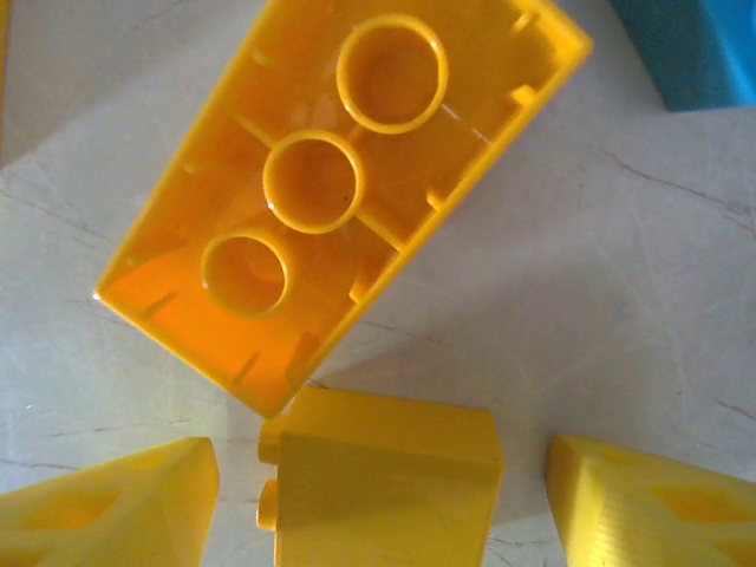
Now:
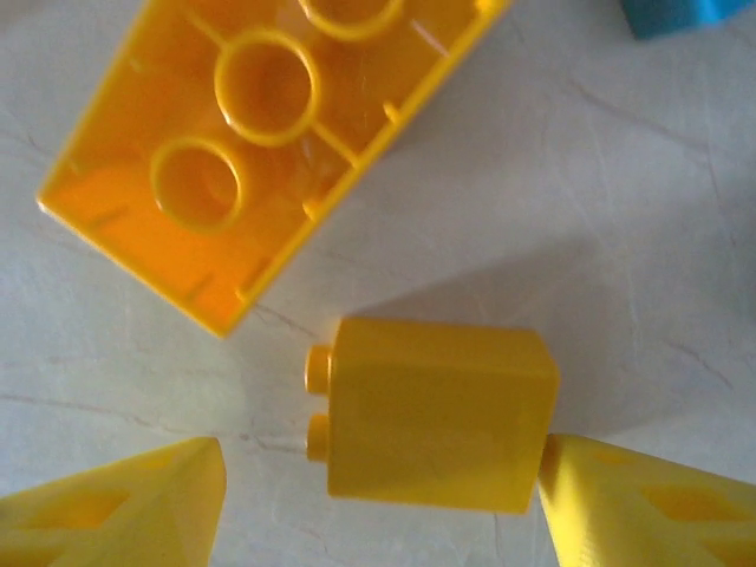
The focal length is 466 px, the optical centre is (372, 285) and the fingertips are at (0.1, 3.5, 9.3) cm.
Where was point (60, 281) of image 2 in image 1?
[107, 354]
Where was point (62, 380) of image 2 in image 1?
[104, 449]
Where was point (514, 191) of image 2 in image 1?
[551, 259]
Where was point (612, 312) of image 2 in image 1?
[658, 373]
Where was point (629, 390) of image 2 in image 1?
[680, 452]
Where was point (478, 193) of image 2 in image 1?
[516, 261]
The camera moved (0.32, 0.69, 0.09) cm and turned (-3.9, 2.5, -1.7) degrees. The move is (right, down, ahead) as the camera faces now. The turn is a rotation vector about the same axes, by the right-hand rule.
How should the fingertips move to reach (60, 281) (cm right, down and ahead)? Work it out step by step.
Same point in image 1: (107, 354)
Lens distortion: small
Without the rotation = (107, 354) rotated by (3.9, -2.5, 1.7) degrees = (80, 315)
Parallax in y = 315 - 281 = 34 px
Pixels from centre = 315 - 285 = 30 px
Depth = (focal length × move down - pixels from centre × move ahead) / parallax = (466 × 0.69 - 30 × 0.09) / 34 = (321.54 - 2.7) / 34 = 318.84 / 34 = 9.4 cm
Right of the camera = (x - centre x) × depth / focal length = (60 - 372) × 9.4 / 466 = -6.3 cm
Down from the camera = (y - centre y) × depth / focal length = (281 - 285) × 9.4 / 466 = -0.1 cm
Offset = (right, down, depth) - fingertips = (-6.3, -0.1, 9.4) - (0.1, 3.5, 9.3) = (-6.4, -3.6, 0.1) cm
Between the fingers? no
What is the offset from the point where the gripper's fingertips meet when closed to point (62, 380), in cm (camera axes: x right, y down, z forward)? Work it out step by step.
Same point in image 1: (104, 449)
Lens distortion: small
Without the rotation = (104, 449) rotated by (3.9, -2.5, 1.7) degrees = (78, 410)
Parallax in y = 410 - 380 = 30 px
Pixels from centre = 410 - 285 = 125 px
Depth = (focal length × move down - pixels from centre × move ahead) / parallax = (466 × 0.69 - 125 × 0.09) / 30 = (321.54 - 11.25) / 30 = 310.29 / 30 = 10.3 cm
Right of the camera = (x - centre x) × depth / focal length = (62 - 372) × 10.3 / 466 = -6.9 cm
Down from the camera = (y - centre y) × depth / focal length = (380 - 285) × 10.3 / 466 = 2.1 cm
Offset = (right, down, depth) - fingertips = (-6.9, 2.1, 10.3) - (0.1, 3.5, 9.3) = (-7.0, -1.4, 1.0) cm
Between the fingers? no
